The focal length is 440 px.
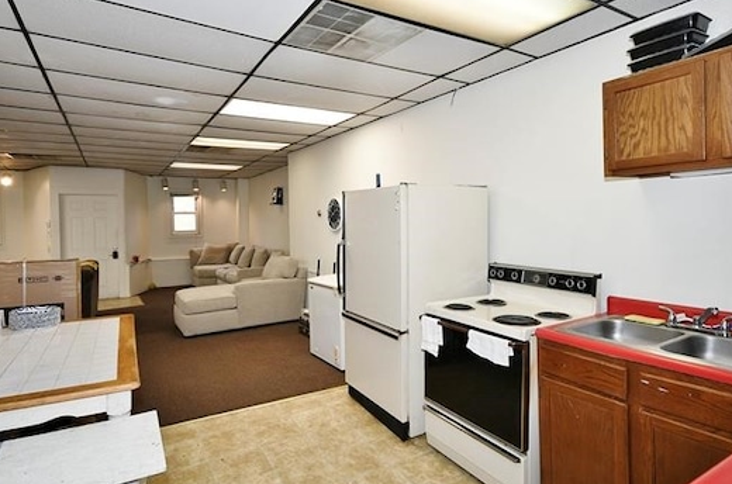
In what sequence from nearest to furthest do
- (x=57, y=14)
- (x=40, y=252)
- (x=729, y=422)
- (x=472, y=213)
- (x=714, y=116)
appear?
(x=729, y=422)
(x=714, y=116)
(x=57, y=14)
(x=472, y=213)
(x=40, y=252)

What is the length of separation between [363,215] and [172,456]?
2.08m

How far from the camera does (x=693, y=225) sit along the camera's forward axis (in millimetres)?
2139

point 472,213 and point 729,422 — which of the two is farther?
point 472,213

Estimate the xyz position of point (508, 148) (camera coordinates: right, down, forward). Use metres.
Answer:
(1.04, -0.68, 3.15)

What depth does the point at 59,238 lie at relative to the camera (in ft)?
26.3

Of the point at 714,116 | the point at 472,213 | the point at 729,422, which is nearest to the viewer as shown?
the point at 729,422

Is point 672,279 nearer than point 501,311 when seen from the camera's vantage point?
Yes

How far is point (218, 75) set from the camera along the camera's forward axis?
3.15 m

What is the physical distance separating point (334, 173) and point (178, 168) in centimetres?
460

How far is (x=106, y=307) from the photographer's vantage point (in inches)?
311

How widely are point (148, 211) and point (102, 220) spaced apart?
182 centimetres

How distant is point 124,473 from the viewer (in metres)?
1.50

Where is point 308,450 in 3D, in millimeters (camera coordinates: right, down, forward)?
(-373, 1383, 2894)

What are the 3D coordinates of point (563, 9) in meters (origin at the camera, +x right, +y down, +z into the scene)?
(1.02, -1.20, 2.24)

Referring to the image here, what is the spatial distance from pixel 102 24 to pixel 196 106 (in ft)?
5.36

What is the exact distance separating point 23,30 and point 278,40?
1327 mm

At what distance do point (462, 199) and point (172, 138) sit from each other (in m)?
3.96

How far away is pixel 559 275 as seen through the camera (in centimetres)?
269

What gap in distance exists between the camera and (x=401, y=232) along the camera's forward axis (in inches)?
116

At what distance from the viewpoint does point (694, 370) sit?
1.60 metres

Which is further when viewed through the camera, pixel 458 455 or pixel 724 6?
pixel 458 455

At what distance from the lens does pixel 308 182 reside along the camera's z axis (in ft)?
20.4
